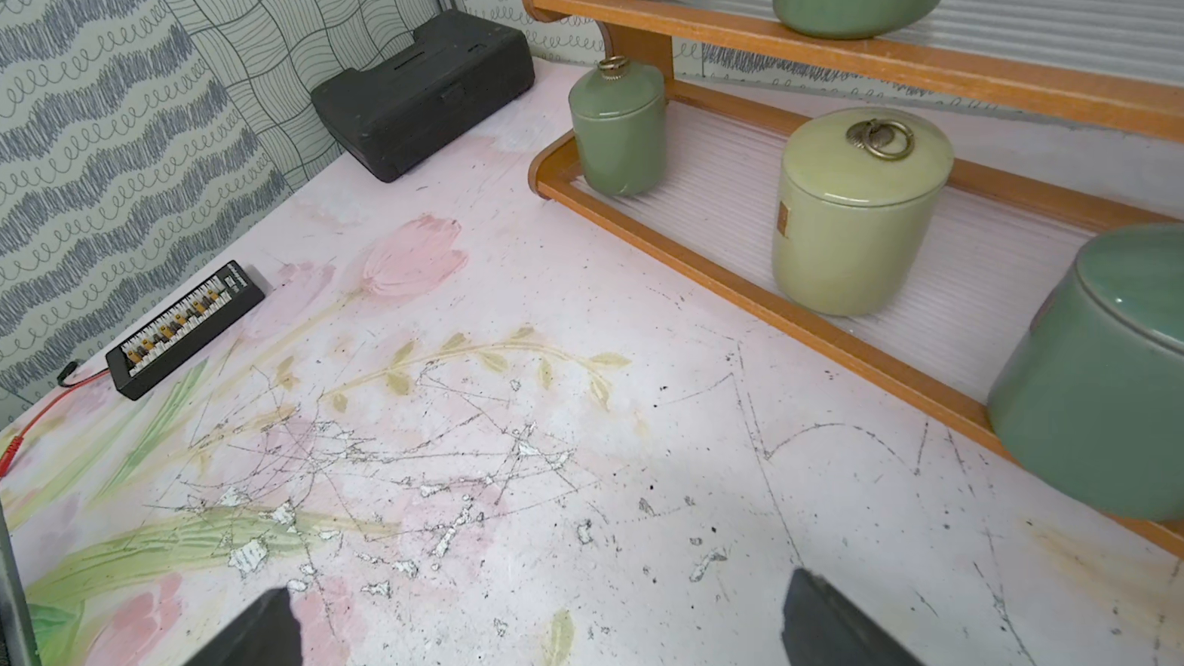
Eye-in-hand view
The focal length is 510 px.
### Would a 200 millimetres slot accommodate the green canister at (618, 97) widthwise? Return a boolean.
True

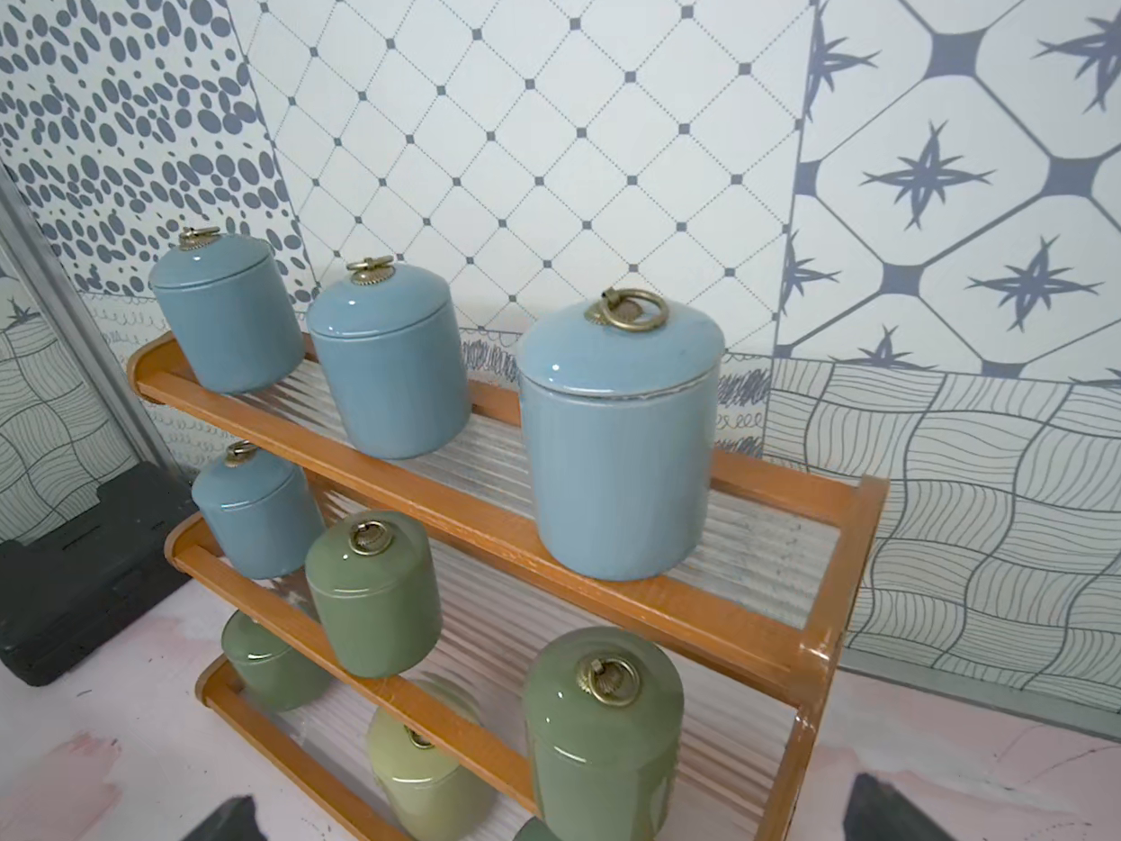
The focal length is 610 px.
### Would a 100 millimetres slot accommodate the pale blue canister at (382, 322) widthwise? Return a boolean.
True

